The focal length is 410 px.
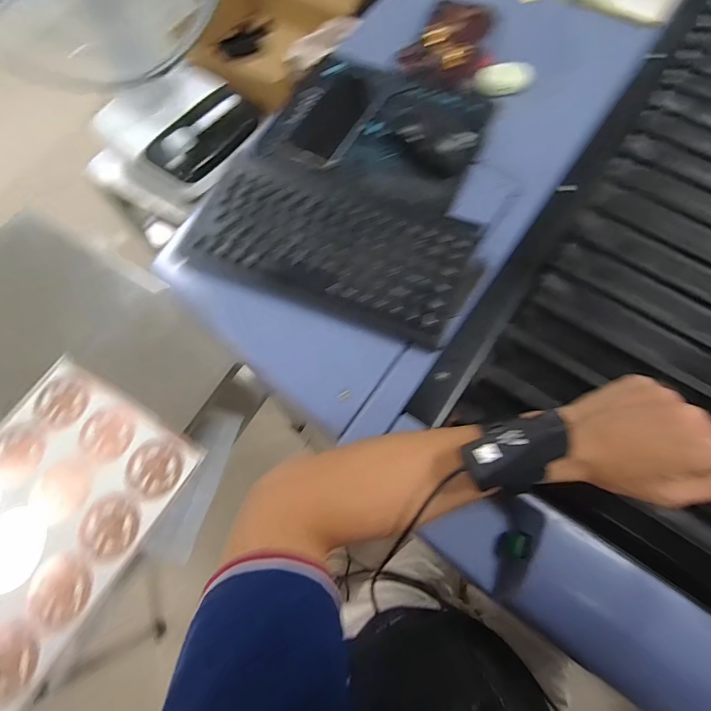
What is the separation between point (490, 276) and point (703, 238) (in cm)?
24.5

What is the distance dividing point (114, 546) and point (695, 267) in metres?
0.843

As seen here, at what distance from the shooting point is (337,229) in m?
0.430

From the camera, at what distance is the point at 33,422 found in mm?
689

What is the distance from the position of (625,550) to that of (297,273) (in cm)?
38.1

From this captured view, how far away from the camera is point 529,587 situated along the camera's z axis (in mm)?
381

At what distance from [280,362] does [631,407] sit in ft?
0.947

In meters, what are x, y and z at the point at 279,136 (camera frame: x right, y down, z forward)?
(-0.095, -0.272, 0.508)

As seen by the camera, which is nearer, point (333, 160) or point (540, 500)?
point (540, 500)

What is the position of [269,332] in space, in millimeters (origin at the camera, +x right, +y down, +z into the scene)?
(-84, -22, 396)

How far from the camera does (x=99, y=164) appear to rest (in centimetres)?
87.8

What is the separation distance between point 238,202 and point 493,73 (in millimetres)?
402

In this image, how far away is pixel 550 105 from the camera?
0.531 meters

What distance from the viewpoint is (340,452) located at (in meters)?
0.357

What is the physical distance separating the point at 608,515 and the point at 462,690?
0.219 m

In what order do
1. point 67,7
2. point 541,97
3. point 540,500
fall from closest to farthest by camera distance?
1. point 540,500
2. point 541,97
3. point 67,7

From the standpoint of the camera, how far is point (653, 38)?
548mm

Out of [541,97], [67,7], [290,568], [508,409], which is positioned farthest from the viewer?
[67,7]

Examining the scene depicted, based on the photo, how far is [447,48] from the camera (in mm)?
571

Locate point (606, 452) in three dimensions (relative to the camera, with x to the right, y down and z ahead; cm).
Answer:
(17.8, 6.9, 29.0)

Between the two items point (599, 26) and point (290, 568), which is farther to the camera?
point (599, 26)

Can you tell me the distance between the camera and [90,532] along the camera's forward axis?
0.625m

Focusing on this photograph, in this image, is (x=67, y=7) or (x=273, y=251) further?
(x=67, y=7)
